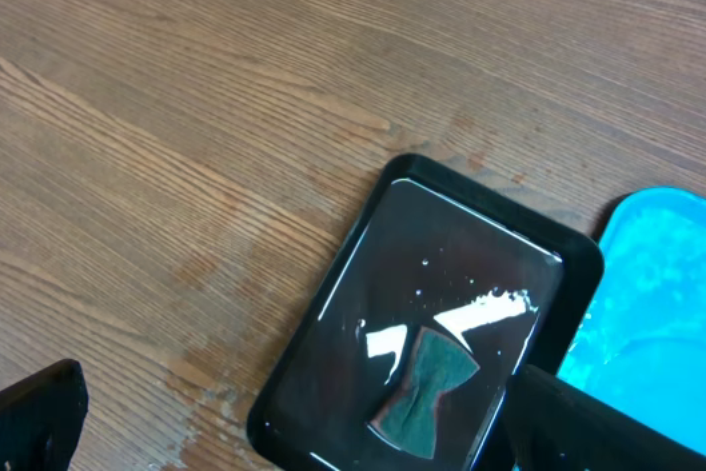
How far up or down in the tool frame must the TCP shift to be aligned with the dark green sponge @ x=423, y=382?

7.9 inches down

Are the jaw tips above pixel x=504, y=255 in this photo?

nope

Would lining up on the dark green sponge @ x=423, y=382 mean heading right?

yep

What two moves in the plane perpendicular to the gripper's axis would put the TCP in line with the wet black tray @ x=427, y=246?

4.6 inches to the right; 4.3 inches down

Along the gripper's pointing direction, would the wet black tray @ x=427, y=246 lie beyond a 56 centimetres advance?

nope

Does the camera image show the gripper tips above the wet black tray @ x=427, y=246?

nope

